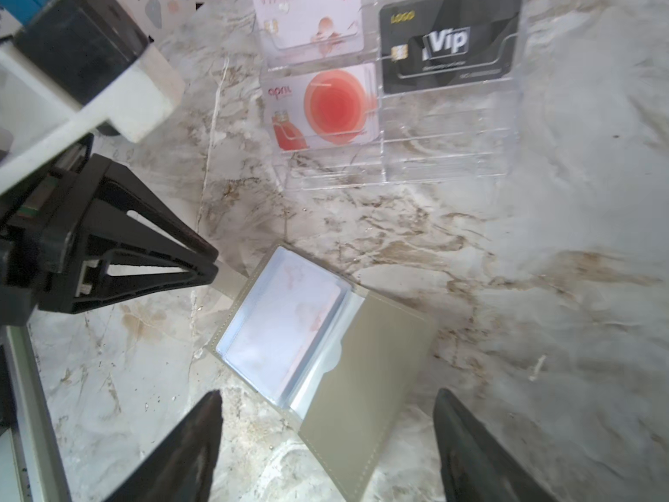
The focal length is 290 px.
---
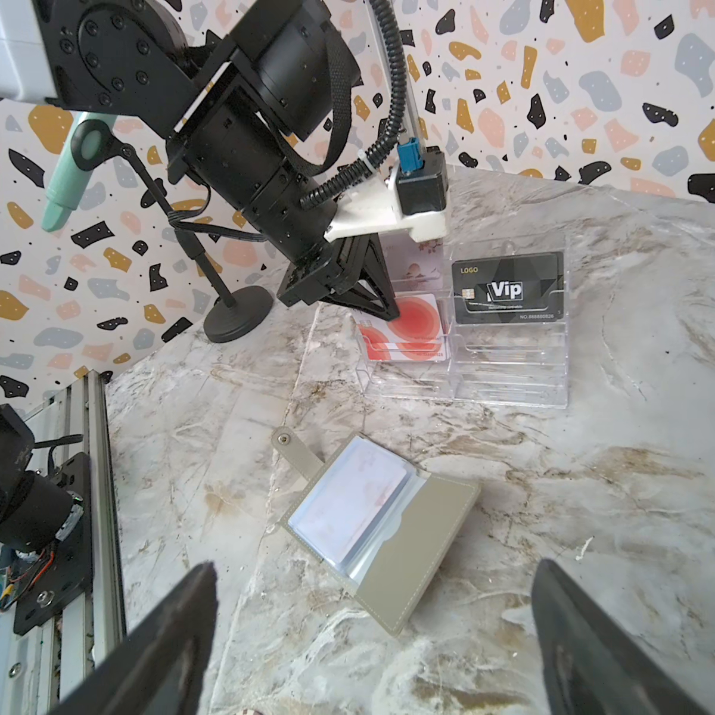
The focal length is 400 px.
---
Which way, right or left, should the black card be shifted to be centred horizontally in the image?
left
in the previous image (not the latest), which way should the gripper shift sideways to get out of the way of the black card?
left
